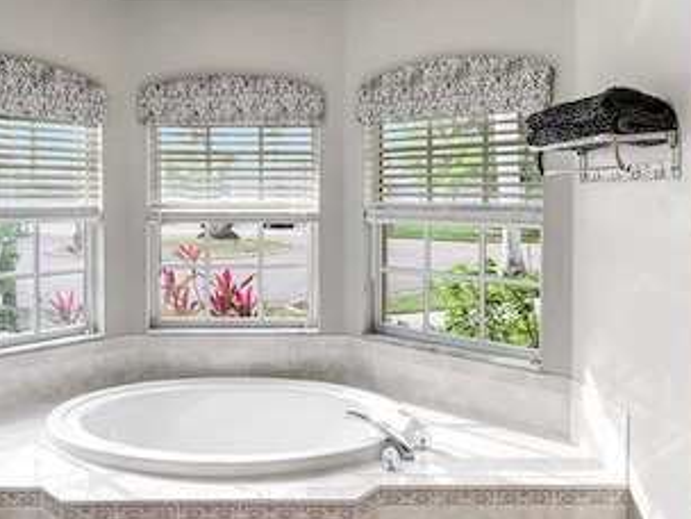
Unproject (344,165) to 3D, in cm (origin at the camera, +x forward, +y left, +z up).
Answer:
(358, 2, 48)

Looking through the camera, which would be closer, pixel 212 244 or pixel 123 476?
pixel 123 476

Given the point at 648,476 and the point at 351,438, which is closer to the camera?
the point at 648,476

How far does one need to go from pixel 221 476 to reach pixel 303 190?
5.32 ft

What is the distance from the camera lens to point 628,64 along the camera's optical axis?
97.7 inches

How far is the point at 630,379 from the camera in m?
2.53

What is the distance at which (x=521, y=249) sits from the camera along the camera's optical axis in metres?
3.20

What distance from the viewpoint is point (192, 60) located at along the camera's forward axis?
11.3ft

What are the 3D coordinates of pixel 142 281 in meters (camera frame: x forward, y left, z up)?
(3.51, 1.04, -0.11)

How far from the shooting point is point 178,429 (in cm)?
328

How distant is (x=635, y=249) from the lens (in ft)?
8.11

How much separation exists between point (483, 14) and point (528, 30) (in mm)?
223

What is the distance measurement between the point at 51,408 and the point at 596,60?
2.72 m

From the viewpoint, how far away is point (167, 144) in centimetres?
350

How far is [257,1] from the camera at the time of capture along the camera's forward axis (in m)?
3.44

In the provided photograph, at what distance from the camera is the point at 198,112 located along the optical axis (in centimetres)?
342

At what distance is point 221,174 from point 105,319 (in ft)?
3.06

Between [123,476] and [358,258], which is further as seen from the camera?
[358,258]

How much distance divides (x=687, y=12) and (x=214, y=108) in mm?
2093

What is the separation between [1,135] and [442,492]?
2356 mm

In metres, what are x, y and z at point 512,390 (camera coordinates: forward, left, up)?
(3.14, -0.69, -0.55)
